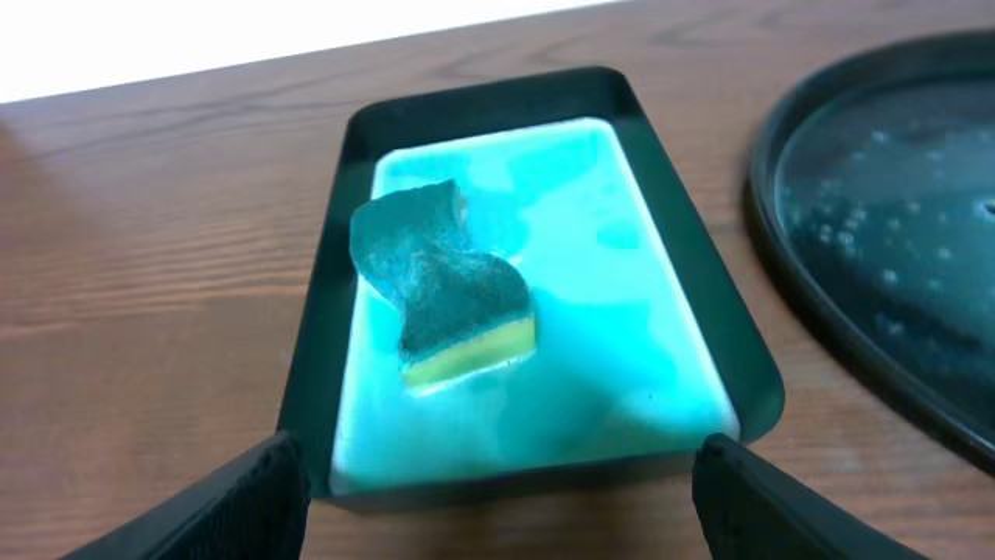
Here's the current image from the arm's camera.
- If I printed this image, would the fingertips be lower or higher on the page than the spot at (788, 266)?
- Lower
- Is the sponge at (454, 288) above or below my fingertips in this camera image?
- Above
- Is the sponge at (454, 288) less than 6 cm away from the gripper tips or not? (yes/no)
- No
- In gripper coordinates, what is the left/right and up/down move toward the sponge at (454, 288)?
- 2.1 cm left / 3.4 cm down
